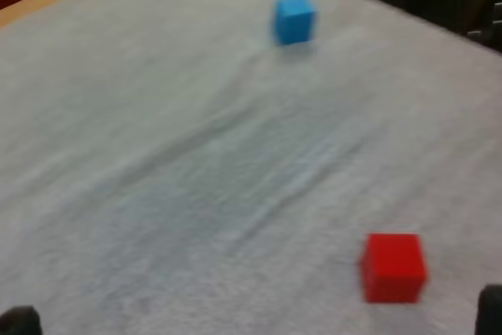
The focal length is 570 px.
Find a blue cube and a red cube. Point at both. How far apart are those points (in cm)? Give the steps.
Blue cube: pixel (295, 20), depth ≈ 64.8 cm
Red cube: pixel (392, 267), depth ≈ 41.0 cm
Offset across the image ≈ 23.7 cm
Depth offset = 64.8 - 41.0 = 23.8 cm
Total distance = √(offset across the image² + depth offset²) = √(23.7² + 23.8²) = 33.6 cm
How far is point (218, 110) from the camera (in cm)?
56.7
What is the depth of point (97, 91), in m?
0.588
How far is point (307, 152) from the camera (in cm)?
55.0
